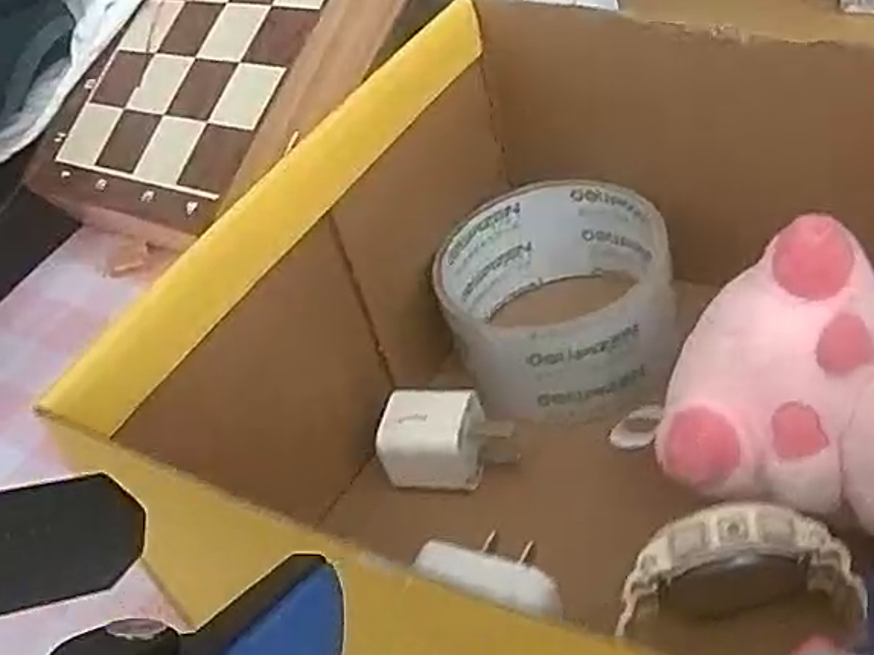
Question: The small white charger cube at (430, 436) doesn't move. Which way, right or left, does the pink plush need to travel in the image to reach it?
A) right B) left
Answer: B

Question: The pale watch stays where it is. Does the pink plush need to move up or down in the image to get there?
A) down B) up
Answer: A

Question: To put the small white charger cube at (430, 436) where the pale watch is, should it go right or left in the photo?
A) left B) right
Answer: B

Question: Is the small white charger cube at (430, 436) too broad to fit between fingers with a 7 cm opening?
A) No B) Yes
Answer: A

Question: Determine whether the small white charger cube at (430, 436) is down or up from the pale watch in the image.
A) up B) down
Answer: A

